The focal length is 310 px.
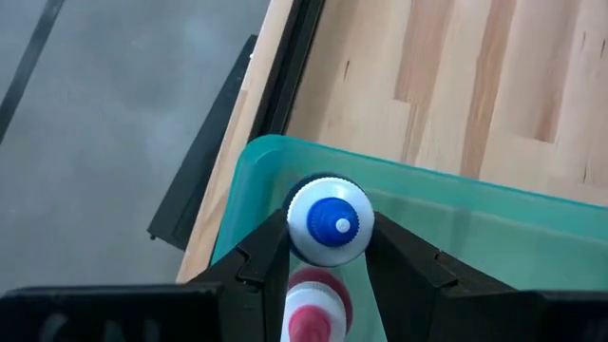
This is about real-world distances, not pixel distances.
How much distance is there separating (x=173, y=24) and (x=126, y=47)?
0.674 feet

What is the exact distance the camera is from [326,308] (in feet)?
0.378

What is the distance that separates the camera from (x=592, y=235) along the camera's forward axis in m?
0.199

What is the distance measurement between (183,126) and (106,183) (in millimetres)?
350

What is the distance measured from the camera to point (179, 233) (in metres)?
0.568

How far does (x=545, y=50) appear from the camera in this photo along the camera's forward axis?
222 millimetres

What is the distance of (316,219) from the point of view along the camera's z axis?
9.0cm

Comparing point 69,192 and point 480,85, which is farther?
point 69,192

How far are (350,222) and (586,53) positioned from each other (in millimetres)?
251

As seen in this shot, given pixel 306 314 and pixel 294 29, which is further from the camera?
pixel 294 29

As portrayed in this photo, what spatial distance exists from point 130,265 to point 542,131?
1198 mm

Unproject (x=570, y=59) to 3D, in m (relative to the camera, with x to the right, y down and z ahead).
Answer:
(0.190, -0.083, 0.220)

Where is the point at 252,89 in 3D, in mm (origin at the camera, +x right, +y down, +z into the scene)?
(-41, -64, 233)

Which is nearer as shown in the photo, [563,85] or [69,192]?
[563,85]

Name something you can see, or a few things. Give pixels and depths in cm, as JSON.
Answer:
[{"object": "red-topped bottle", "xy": [313, 306], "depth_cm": 11.4}]

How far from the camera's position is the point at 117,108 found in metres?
1.160

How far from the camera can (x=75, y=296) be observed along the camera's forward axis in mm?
34

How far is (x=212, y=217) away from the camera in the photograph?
0.221 metres
